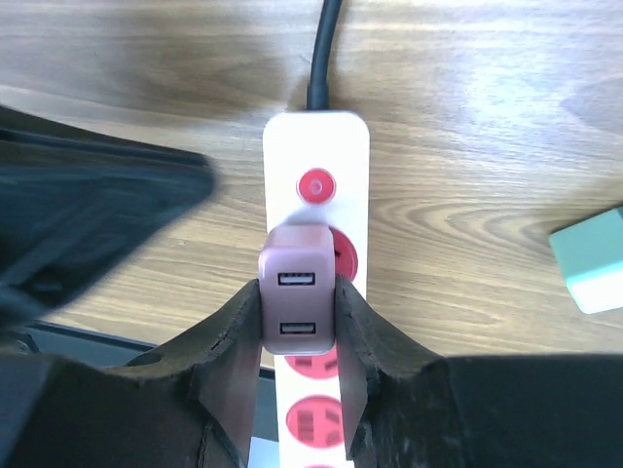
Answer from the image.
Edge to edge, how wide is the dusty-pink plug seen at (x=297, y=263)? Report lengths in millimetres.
24 mm
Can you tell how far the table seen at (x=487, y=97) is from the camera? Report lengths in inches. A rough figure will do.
7 in
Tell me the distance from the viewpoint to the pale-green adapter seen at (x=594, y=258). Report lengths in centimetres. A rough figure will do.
17 cm
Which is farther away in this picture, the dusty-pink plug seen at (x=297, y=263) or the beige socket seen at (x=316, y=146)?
the beige socket
